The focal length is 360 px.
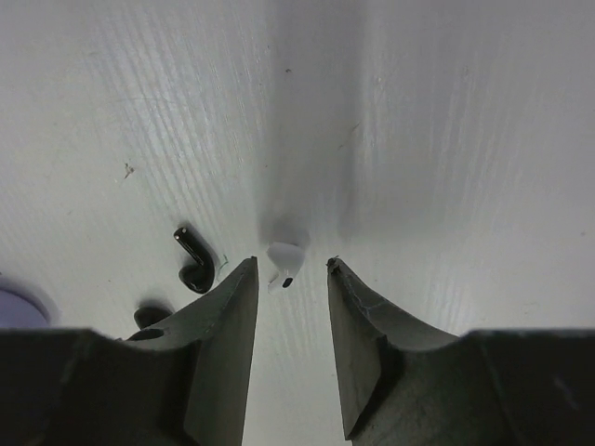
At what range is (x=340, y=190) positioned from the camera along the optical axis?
145mm

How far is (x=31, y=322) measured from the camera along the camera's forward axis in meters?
0.17

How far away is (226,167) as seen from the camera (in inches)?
5.43

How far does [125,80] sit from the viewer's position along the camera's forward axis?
11.8 centimetres

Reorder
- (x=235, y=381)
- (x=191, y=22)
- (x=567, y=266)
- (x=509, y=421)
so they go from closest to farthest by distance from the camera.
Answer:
(x=509, y=421), (x=235, y=381), (x=191, y=22), (x=567, y=266)

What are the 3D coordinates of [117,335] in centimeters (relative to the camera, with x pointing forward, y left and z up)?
(19.5, 9.7, -6.1)

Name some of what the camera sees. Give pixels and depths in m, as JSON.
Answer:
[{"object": "worktop", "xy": [446, 139], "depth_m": 0.134}, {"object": "lilac disc", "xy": [17, 307], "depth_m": 0.168}]

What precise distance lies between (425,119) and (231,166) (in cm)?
7.3

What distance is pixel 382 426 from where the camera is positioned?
2.60 inches

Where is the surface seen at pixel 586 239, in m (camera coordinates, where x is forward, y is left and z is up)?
(0.164, -0.132, -0.007)

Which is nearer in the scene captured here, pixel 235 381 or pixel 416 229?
pixel 235 381

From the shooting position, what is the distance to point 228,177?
140 millimetres

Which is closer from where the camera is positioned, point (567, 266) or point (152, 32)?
point (152, 32)

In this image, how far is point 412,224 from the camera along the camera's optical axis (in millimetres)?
156

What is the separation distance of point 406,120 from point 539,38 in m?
0.05

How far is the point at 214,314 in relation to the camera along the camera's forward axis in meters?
0.09

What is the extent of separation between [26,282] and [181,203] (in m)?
0.09

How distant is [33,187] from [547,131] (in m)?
0.20
